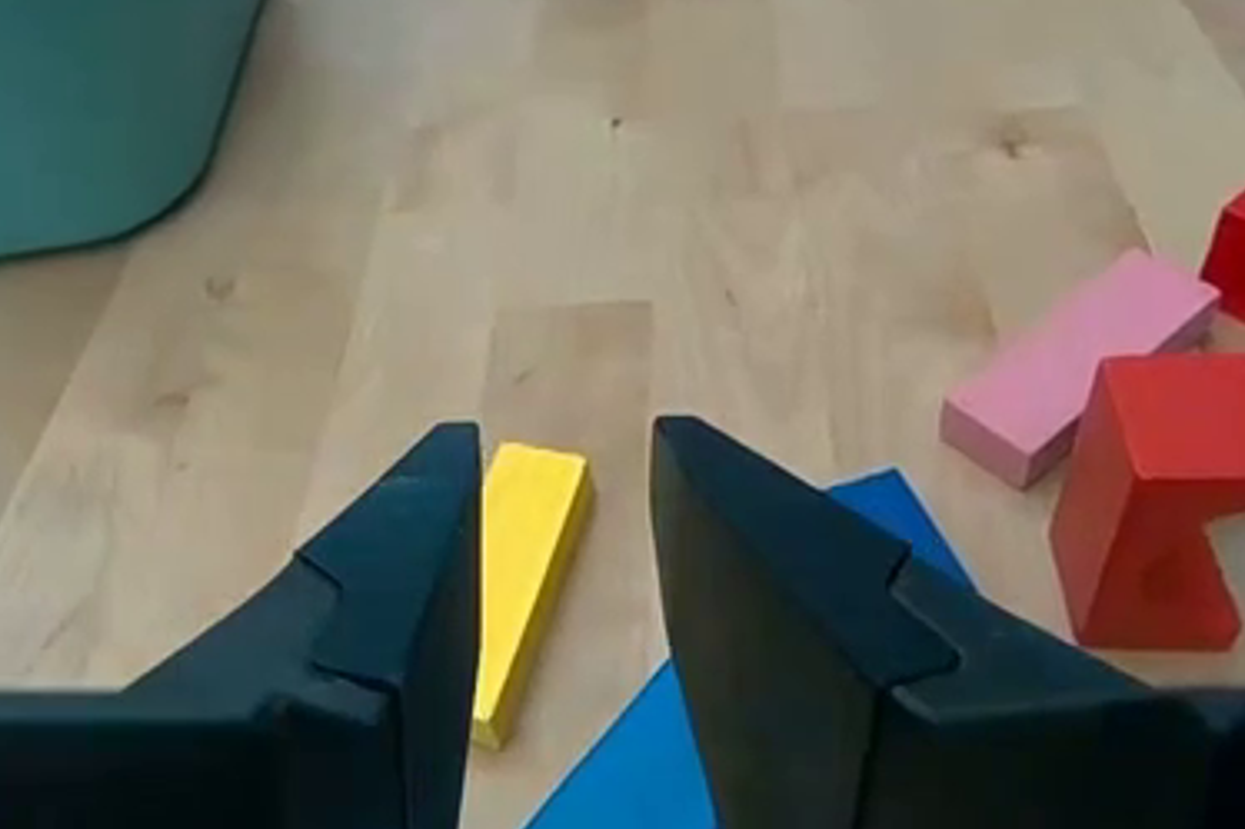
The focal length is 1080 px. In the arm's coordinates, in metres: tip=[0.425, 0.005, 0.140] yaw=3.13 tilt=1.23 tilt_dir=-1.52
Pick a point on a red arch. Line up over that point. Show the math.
Red arch: at (1183, 487)
Where the gripper would land: below the image
Offset right in the image: about 0.102 m
Offset up in the image: about 0.051 m
Image right, in the arm's axes = (cos(yaw), sin(yaw)) = (cos(3.13), sin(3.13)) = (-1.000, 0.012)
Image up, in the arm's axes = (-sin(yaw), cos(yaw)) = (-0.012, -1.000)
Move = offset right * image right + offset up * image up = 0.102 * (-1.000, 0.012) + 0.051 * (-0.012, -1.000) = (-0.103, -0.050) m
Target = tip + move = (0.425, 0.005) + (-0.103, -0.050) = (0.322, -0.045) m
Distance to move = sqrt((-0.103)^2 + (-0.050)^2) = 0.114 m
Lined up to begin with (within 0.02 m)? 0.114 >= 0.02, so no
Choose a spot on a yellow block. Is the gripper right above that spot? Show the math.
Yellow block: at (524, 580)
Where the gripper would land: below the image
Offset right in the image: about -0.021 m
Offset up in the image: about 0.079 m
Image right, in the arm's axes = (cos(yaw), sin(yaw)) = (cos(3.13), sin(3.13)) = (-1.000, 0.012)
Image up, in the arm's axes = (-sin(yaw), cos(yaw)) = (-0.012, -1.000)
Move = offset right * image right + offset up * image up = -0.021 * (-1.000, 0.012) + 0.079 * (-0.012, -1.000) = (0.020, -0.079) m
Target = tip + move = (0.425, 0.005) + (0.020, -0.079) = (0.445, -0.074) m
Distance to move = sqrt(0.020^2 + (-0.079)^2) = 0.081 m
Lined up (within 0.02 m)? 0.081 >= 0.02, so no
